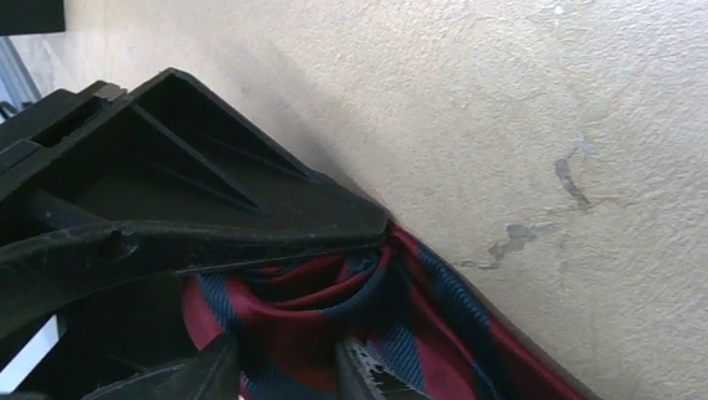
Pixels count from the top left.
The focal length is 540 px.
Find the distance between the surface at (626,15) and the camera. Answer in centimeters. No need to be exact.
11 centimeters from the camera.
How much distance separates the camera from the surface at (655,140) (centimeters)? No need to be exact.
Roughly 11 centimeters.
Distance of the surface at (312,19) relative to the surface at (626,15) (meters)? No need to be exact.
Straight line: 0.10 meters.
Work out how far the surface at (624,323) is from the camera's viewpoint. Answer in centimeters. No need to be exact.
Depth: 12 centimeters.
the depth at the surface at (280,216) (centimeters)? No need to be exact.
I'd say 15 centimeters.
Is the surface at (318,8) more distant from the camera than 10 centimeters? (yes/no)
yes
